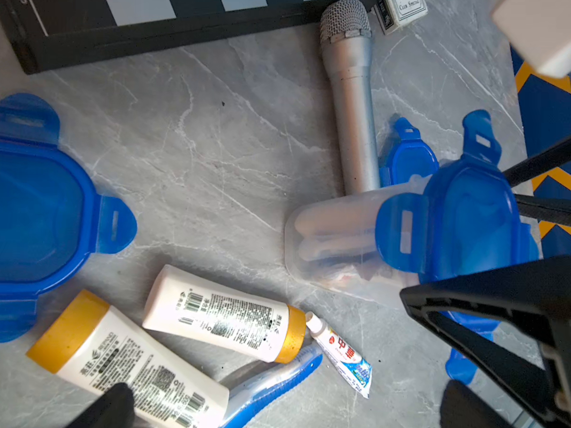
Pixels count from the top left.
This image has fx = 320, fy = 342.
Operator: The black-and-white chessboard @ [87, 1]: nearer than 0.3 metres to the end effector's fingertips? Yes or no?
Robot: yes
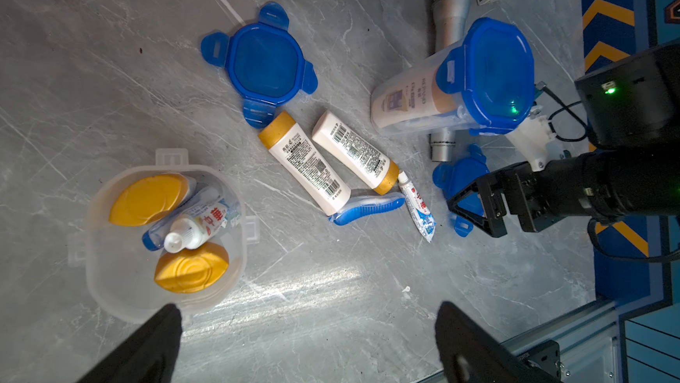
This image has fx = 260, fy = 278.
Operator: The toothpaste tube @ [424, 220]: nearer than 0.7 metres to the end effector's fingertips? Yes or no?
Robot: yes
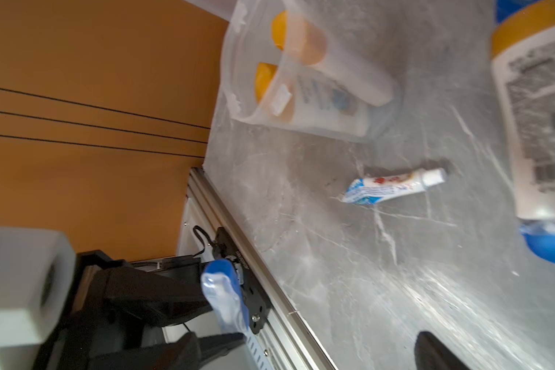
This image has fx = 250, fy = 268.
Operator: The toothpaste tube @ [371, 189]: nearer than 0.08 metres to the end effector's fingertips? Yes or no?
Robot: no
